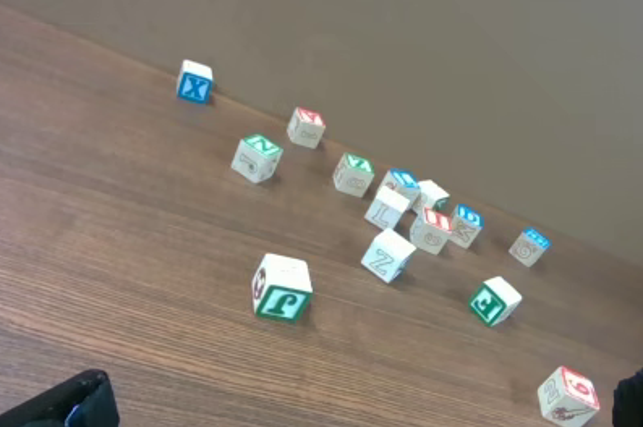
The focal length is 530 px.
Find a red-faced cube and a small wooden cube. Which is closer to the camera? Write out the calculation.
Red-faced cube: at (430, 228), depth: about 50.5 cm
Small wooden cube: at (570, 405), depth: about 38.5 cm
Depths: 38.5 < 50.5
Closer to the camera: small wooden cube
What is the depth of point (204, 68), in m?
0.550
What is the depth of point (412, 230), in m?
0.513
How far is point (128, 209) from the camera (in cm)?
36.6
